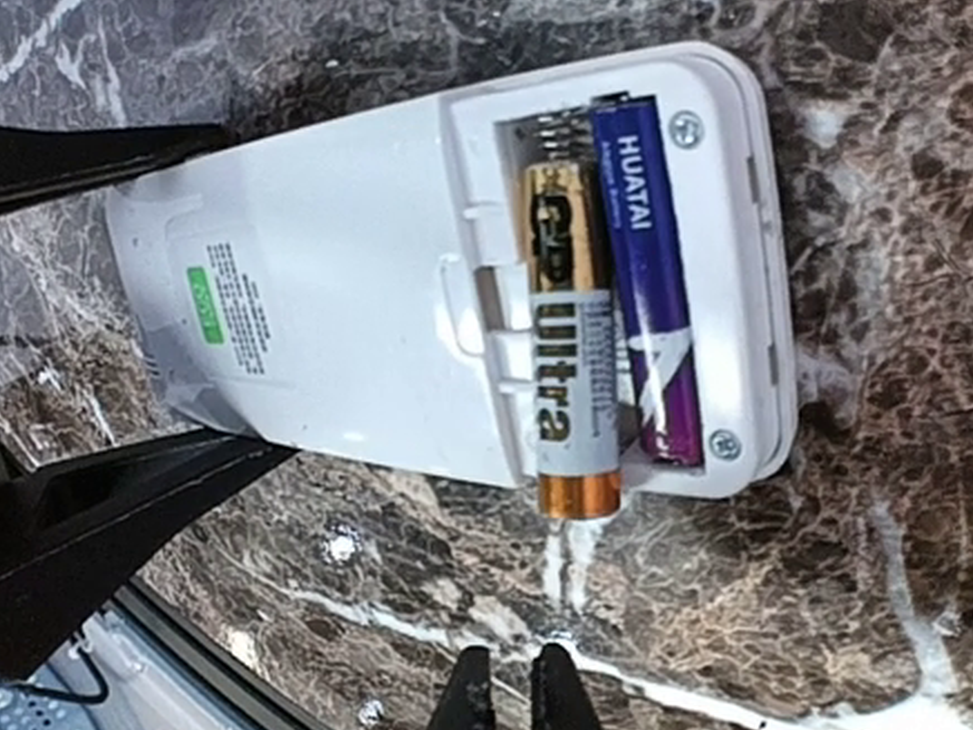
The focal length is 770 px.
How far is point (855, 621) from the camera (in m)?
0.098
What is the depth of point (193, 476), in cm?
13.0
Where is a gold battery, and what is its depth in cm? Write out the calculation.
Position in the image: (567, 257)
Endpoints: (562, 161), (582, 520)
Apparent span = √((582 - 562)² + (520 - 161)²) = 360 px
Real span ≈ 4.3 cm
Depth = focal length × real span / apparent span = 770 × 4.3 / 360 = 9.2 cm
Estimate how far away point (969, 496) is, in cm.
8.3
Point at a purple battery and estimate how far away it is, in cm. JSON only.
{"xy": [623, 128], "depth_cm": 8.1}
